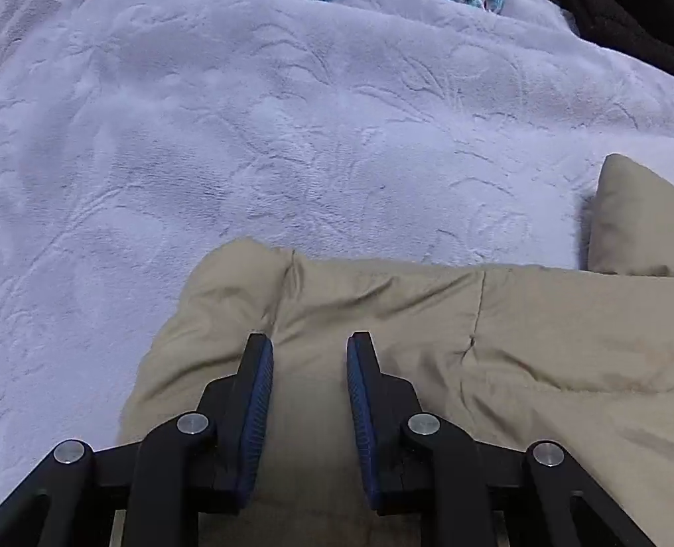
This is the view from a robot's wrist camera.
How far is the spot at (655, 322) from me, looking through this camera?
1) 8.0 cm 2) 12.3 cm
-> 2) 12.3 cm
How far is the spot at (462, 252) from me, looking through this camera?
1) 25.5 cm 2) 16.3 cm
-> 2) 16.3 cm
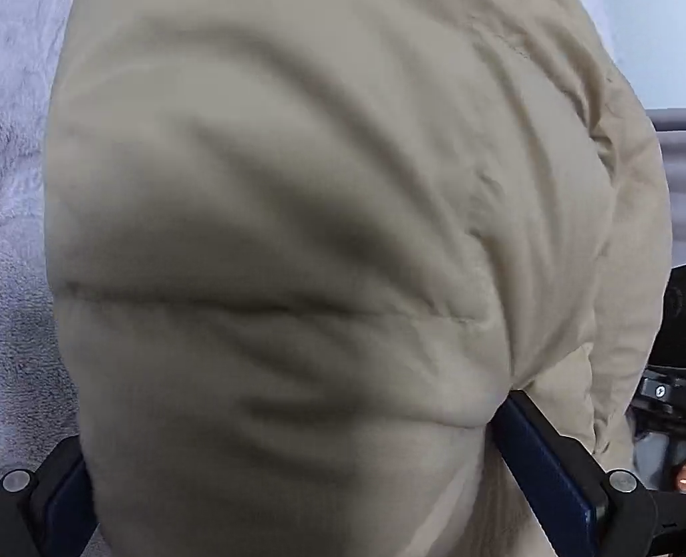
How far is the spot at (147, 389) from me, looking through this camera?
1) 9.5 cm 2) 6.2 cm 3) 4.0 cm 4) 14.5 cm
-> 2) 6.2 cm
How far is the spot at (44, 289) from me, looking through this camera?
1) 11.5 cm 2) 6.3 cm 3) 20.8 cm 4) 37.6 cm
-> 1) 11.5 cm
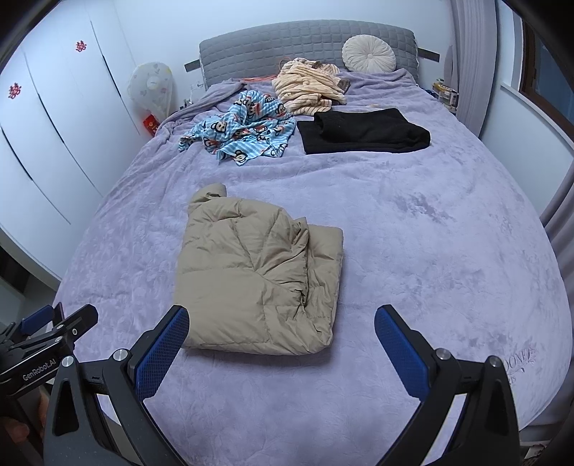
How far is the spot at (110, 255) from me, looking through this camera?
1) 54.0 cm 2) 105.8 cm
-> 1) 54.0 cm
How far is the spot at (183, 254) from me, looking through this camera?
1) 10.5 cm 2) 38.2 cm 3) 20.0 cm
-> 2) 38.2 cm
